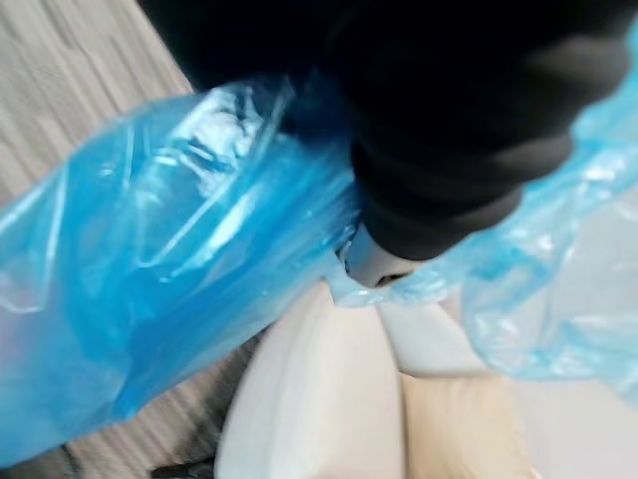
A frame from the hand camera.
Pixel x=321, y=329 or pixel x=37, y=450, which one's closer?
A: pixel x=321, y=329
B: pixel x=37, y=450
B
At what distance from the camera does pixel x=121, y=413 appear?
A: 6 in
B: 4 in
A
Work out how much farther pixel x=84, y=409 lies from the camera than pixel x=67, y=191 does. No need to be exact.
2 in
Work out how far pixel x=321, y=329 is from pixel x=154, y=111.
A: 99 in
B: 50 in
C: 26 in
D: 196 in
C
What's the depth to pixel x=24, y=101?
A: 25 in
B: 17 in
A
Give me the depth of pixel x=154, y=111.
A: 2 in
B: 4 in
B
